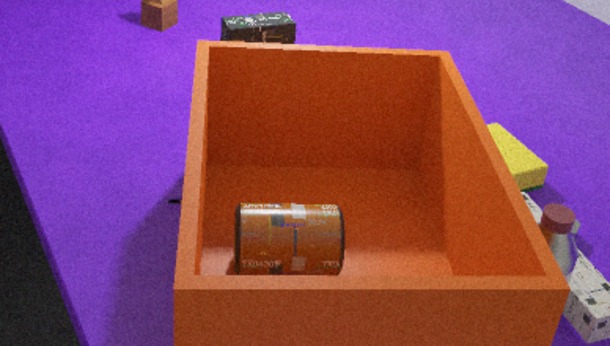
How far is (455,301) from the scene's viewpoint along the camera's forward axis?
0.59 m

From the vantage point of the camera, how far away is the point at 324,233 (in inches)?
30.88

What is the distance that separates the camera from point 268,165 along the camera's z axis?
0.98 metres

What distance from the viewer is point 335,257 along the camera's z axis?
78.7 cm

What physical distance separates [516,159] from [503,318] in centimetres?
41.0

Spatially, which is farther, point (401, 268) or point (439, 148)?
point (439, 148)

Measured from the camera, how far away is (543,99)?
1.19m

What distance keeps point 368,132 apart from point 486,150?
0.24 metres

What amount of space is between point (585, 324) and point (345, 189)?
0.32 m

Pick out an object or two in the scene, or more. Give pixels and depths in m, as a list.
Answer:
- block (159, 14): 1.254 m
- can (288, 239): 0.779 m

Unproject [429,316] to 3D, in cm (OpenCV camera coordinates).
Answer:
(9.6, 11.0, 60.3)

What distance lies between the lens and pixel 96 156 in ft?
3.20

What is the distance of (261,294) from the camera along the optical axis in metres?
0.57

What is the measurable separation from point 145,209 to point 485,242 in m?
0.39

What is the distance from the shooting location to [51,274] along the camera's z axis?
2064 millimetres

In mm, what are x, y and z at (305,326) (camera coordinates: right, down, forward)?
(1, 115, 598)
